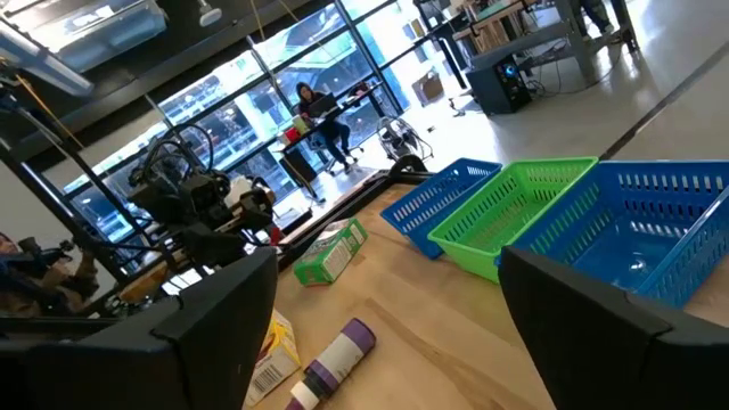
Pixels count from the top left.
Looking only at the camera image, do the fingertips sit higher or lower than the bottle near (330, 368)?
higher
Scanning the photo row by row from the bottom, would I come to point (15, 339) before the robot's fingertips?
yes
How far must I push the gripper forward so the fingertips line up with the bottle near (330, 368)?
183 millimetres
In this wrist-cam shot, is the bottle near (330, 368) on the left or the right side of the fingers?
left
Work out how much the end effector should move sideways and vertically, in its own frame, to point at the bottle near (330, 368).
left 42 millimetres, down 218 millimetres
